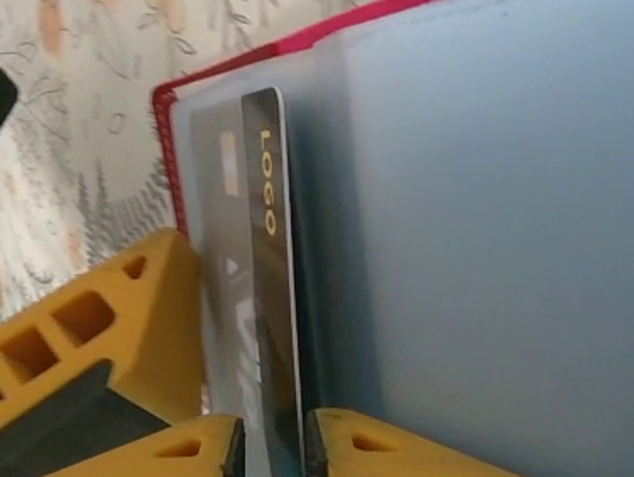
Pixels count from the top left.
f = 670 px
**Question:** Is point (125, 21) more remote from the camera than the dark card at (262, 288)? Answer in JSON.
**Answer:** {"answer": true}

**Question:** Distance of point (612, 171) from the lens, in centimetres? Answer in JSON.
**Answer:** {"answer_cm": 6.6}

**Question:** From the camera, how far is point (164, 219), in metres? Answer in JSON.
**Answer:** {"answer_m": 0.175}

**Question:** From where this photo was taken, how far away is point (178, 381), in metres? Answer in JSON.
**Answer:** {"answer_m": 0.131}

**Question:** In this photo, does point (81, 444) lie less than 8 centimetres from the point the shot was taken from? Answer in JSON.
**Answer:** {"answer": false}

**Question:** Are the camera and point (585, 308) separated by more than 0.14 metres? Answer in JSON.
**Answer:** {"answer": false}

